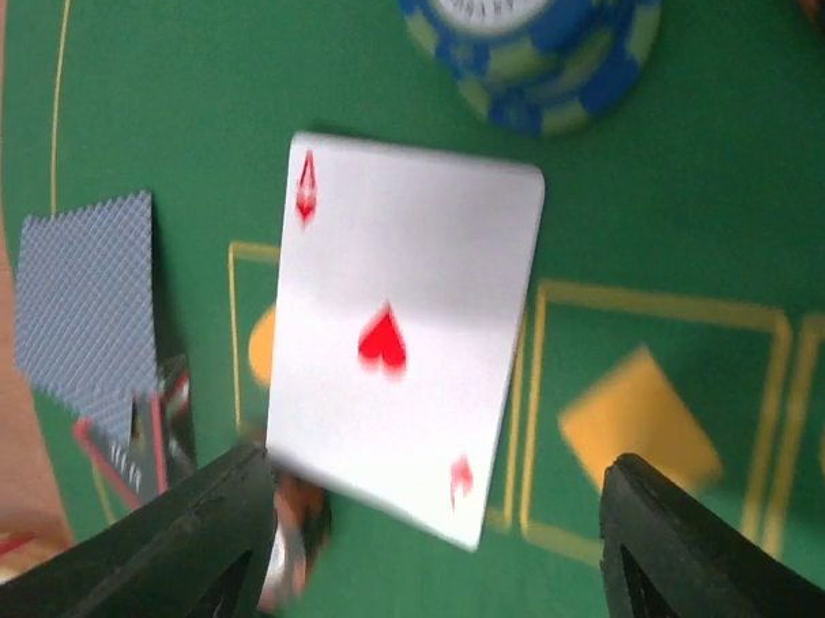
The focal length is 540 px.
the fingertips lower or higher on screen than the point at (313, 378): Lower
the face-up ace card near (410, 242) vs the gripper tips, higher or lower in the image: Higher
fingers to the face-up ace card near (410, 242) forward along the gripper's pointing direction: 4.0 centimeters
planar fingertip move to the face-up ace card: Left by 0.7 centimeters and up by 3.0 centimeters
